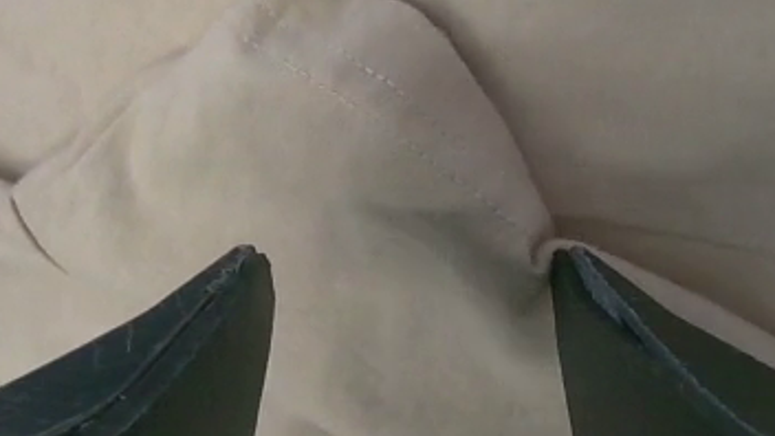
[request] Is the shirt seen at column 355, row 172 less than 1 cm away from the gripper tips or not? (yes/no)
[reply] No
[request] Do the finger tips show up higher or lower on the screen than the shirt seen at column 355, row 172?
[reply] Lower
